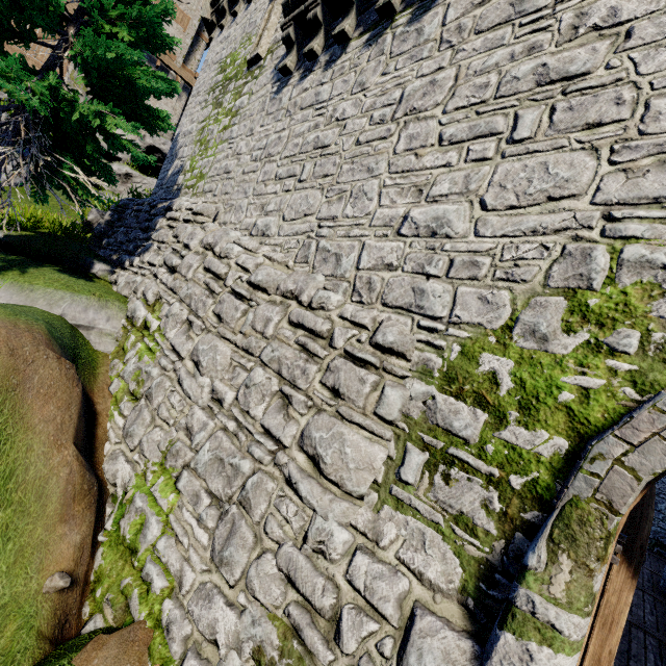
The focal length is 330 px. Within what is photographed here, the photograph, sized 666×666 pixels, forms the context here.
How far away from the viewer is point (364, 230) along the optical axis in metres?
4.41

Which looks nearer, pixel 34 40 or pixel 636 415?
pixel 636 415

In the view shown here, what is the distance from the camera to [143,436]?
16.8 ft

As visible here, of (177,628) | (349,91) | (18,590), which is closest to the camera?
(177,628)

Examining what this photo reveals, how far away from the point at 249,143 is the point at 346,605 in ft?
28.1

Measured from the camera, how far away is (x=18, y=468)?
3980 millimetres

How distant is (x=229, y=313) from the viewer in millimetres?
5148

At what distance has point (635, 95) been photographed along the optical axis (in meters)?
2.75

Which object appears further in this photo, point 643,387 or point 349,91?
point 349,91

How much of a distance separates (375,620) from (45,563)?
12.8ft

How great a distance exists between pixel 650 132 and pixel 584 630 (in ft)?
11.7

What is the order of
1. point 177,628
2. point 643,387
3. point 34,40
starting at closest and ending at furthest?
point 643,387 < point 177,628 < point 34,40

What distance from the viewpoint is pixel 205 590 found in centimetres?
347

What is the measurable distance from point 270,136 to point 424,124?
4.10 meters

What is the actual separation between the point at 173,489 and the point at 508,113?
5930mm

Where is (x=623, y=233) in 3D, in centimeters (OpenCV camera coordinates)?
(222, -76, 254)

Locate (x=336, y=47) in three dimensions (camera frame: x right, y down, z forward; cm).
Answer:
(7, -537, 626)

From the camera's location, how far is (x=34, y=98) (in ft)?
18.5

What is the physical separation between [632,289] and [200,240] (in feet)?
22.4

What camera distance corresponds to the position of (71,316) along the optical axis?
6559 mm

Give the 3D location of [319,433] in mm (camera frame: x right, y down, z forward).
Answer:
(-137, 1060, 3514)

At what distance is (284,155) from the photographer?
6441 millimetres

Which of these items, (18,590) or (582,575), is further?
(18,590)
